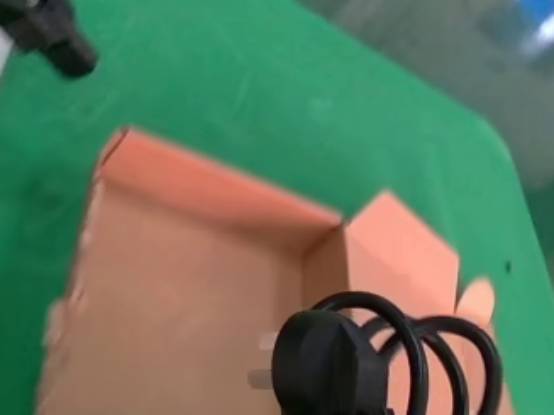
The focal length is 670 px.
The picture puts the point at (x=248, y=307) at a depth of 46.4 cm.
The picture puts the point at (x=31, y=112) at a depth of 45.2 cm.
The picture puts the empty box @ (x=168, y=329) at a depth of 41.9 cm.
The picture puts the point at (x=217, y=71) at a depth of 59.3 cm.
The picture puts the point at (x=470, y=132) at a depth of 81.5 cm.
